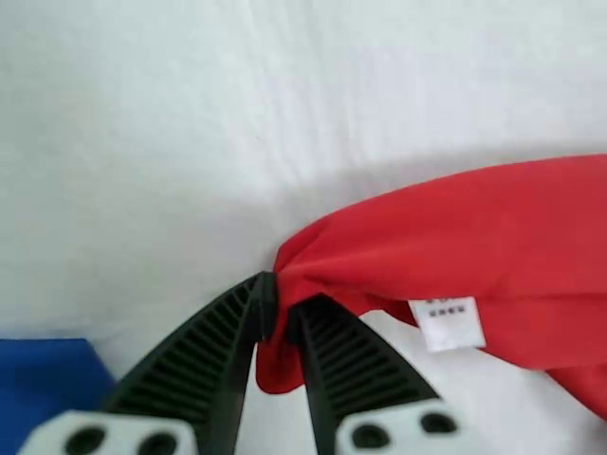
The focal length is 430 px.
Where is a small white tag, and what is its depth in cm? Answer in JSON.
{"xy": [446, 322], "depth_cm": 13.0}
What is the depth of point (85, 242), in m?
0.150
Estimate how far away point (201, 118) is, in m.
0.133
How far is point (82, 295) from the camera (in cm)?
15.7
